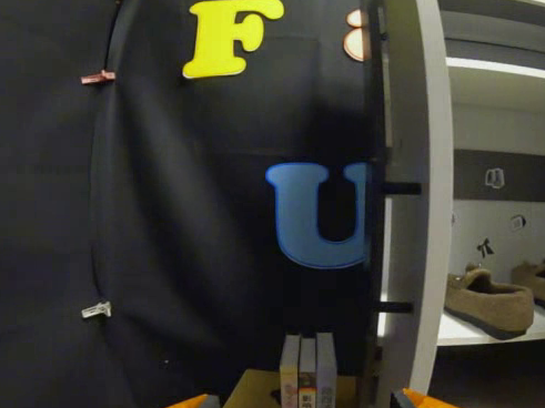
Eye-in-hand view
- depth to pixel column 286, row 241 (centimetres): 98.7
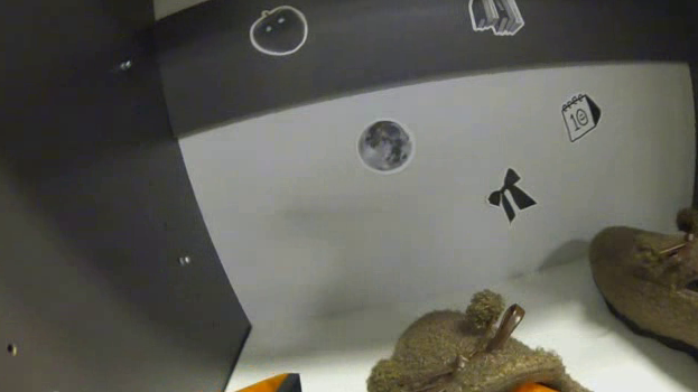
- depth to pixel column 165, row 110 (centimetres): 25.3
